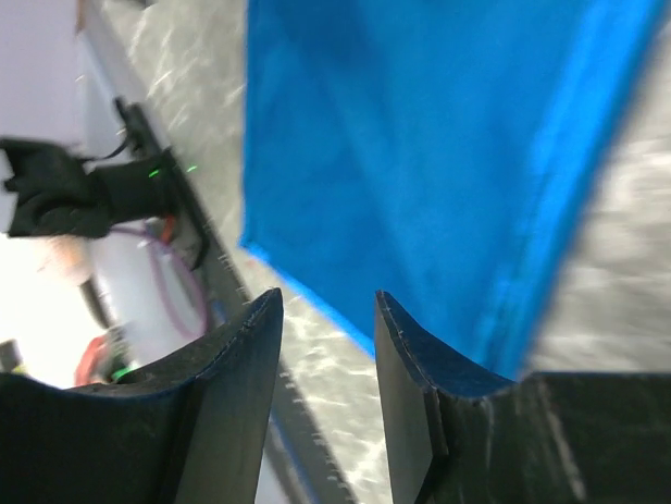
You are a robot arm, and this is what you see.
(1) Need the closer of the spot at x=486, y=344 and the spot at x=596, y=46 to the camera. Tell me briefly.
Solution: The nearer one is the spot at x=596, y=46.
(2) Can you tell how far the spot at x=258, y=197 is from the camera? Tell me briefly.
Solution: About 33.4 centimetres from the camera.
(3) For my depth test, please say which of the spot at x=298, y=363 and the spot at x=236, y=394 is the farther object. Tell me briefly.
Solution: The spot at x=298, y=363 is further.
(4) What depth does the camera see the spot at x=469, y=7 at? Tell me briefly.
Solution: I'd say 17.5 centimetres.
